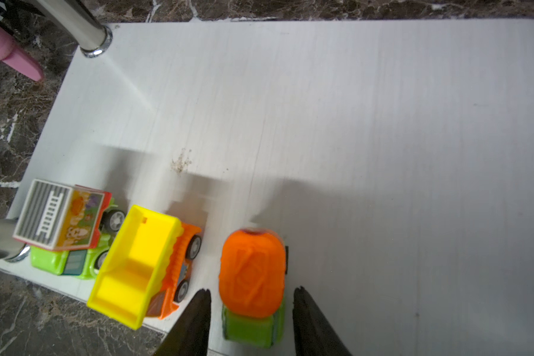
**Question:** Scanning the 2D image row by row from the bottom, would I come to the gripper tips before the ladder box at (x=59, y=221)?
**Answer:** Yes

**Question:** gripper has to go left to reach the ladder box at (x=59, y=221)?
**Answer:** Yes

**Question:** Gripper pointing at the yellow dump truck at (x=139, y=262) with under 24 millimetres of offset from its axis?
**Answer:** No

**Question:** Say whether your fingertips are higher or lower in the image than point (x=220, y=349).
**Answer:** Higher

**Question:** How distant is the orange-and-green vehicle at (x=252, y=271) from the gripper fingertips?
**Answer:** 3 centimetres

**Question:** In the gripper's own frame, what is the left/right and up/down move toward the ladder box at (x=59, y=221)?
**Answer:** Left: 9 centimetres, up: 3 centimetres

